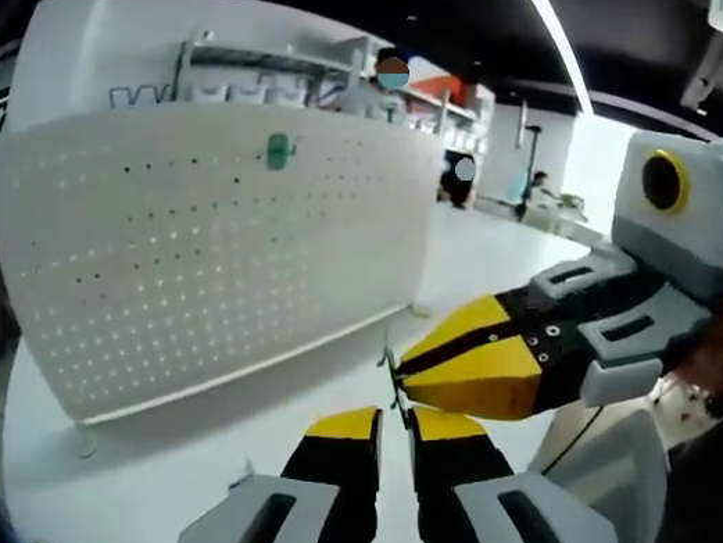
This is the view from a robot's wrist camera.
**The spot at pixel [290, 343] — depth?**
In camera coordinates, the spot at pixel [290, 343] has a depth of 18.0 inches.

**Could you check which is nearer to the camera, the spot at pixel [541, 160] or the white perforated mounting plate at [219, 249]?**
Depth-wise, of the spot at pixel [541, 160] and the white perforated mounting plate at [219, 249], the nearer is the white perforated mounting plate at [219, 249].

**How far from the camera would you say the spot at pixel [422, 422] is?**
The spot at pixel [422, 422] is at a depth of 3.4 inches.

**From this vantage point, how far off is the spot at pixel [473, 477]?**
The camera's distance to the spot at pixel [473, 477] comes out to 2.3 inches.

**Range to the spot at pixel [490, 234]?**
From where the picture was taken, the spot at pixel [490, 234] is about 53.4 inches away.

